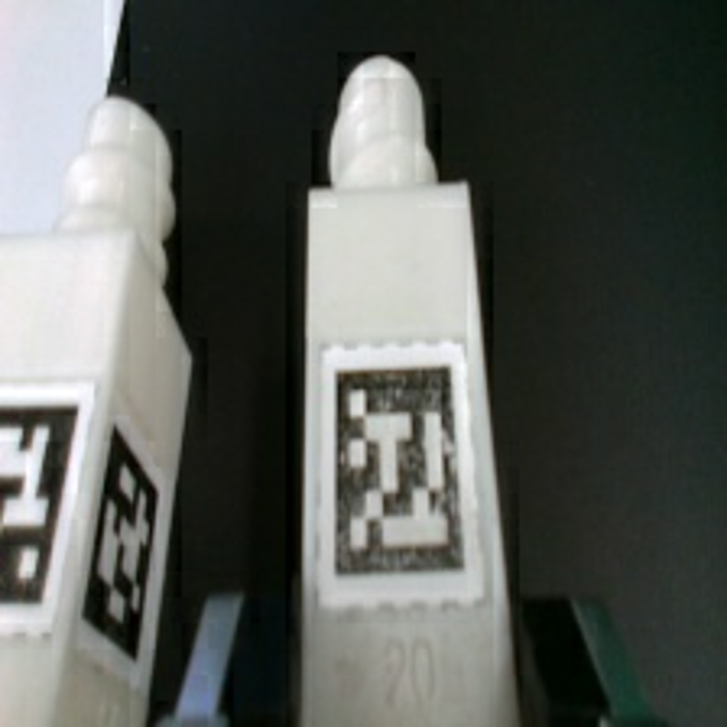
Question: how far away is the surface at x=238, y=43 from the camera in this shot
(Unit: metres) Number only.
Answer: 0.156

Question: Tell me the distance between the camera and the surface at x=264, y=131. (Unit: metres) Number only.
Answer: 0.146

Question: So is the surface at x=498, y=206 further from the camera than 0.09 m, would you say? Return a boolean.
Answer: True

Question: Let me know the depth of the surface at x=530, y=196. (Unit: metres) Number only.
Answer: 0.133

